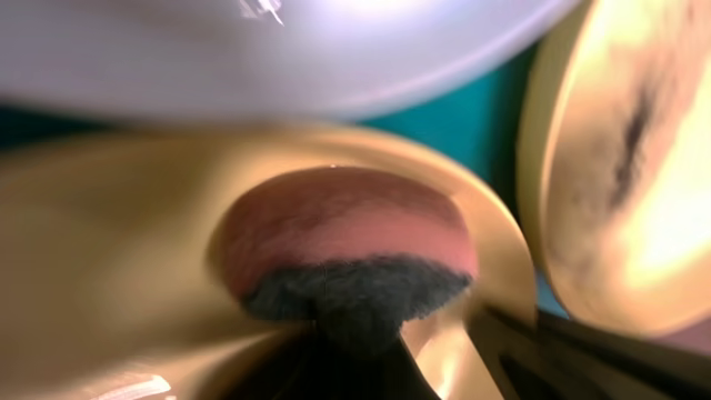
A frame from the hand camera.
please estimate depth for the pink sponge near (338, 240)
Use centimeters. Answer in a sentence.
The pink sponge near (338, 240) is at a depth of 8.4 centimeters.
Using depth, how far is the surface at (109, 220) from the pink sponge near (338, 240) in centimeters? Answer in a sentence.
The surface at (109, 220) and the pink sponge near (338, 240) sit about 4.7 centimeters from each other.
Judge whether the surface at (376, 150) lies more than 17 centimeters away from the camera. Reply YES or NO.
NO.
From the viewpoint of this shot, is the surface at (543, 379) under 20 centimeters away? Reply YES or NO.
YES.
